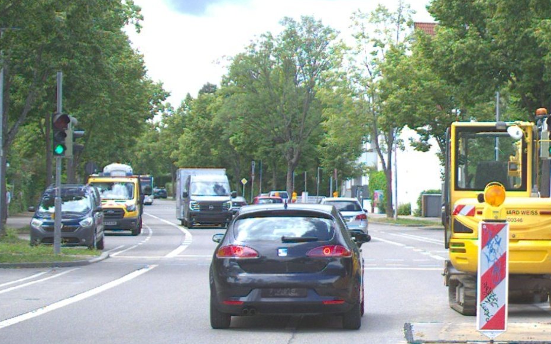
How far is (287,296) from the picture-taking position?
22108mm

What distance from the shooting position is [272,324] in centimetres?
2417

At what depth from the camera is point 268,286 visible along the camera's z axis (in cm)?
2211

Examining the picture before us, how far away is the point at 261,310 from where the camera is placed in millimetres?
22325

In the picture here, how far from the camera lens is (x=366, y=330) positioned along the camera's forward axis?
2258 centimetres
